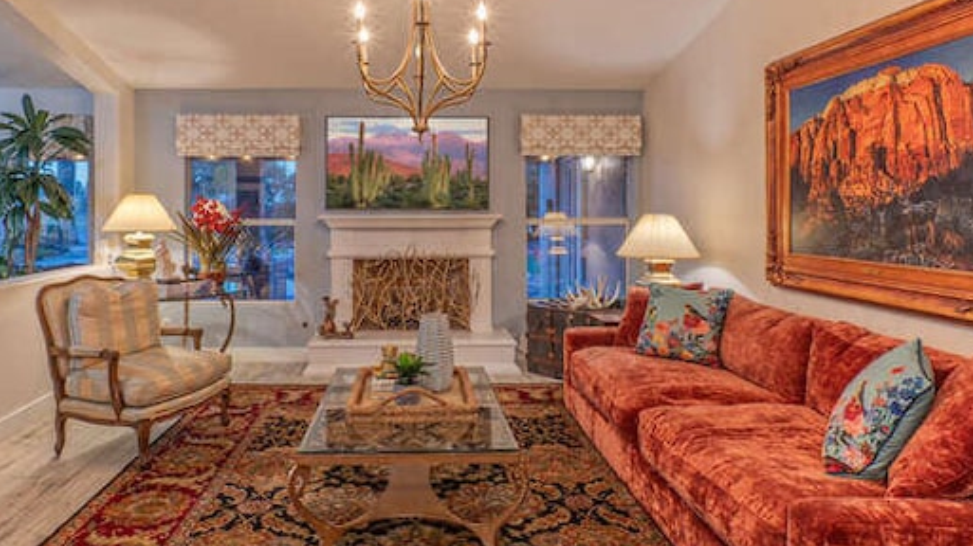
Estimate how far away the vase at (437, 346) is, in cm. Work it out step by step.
Edges: (431, 312), (439, 391)
Physical size ≈ 39.8 cm
Size in pixels = sqrt((439 - 431)^2 + (391 - 312)^2) = 79 px
Focal length ≈ 590 px
Distance from the camera = focal length * physical size / size in pixels = 590 * 39.8 / 79 = 297.2 cm
